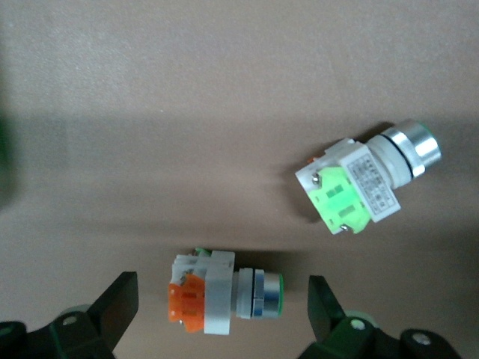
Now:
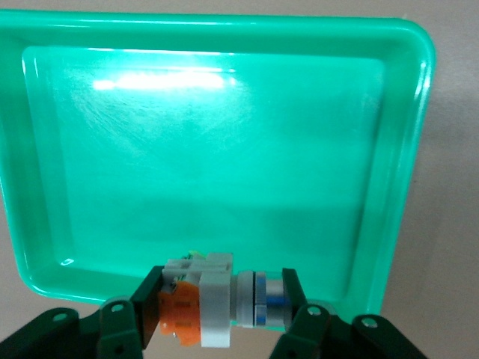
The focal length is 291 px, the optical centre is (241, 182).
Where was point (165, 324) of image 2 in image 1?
moved
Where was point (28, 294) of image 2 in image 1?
out of view
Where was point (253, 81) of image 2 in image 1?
out of view
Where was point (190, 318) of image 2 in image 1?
moved
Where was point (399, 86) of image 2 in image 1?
out of view
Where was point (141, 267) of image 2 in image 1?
out of view
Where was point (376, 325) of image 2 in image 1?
on the gripper
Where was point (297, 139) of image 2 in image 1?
out of view
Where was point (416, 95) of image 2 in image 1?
out of view
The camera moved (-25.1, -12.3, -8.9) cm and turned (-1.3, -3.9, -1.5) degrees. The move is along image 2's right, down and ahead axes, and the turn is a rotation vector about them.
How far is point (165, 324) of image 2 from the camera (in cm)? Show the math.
Match in image 1: it moved, so can't triangulate
Estimated depth: about 13.8 cm
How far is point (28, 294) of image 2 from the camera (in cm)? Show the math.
Match in image 1: out of view, so can't triangulate
Estimated depth: about 31.6 cm
